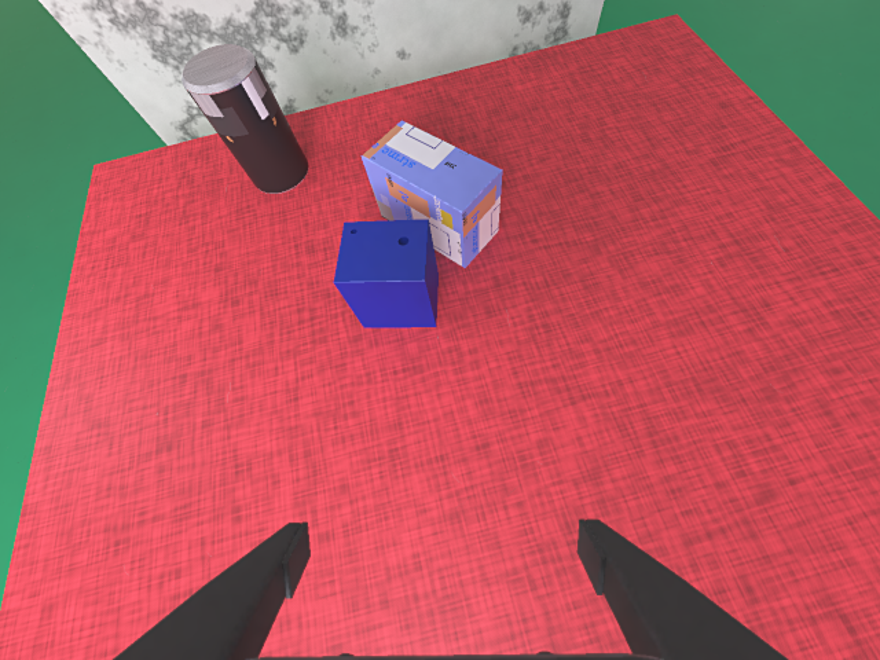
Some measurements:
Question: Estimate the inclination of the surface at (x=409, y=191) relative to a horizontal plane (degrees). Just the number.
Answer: 89

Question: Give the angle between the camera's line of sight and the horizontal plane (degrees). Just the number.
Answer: 65

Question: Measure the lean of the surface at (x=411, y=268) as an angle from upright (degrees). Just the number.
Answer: 90

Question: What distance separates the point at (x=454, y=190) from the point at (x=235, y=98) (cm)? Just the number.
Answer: 21.0

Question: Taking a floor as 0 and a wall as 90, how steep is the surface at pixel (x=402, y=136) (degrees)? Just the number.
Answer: 0

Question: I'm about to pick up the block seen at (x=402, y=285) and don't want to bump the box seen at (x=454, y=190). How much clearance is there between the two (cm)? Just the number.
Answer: 2.0

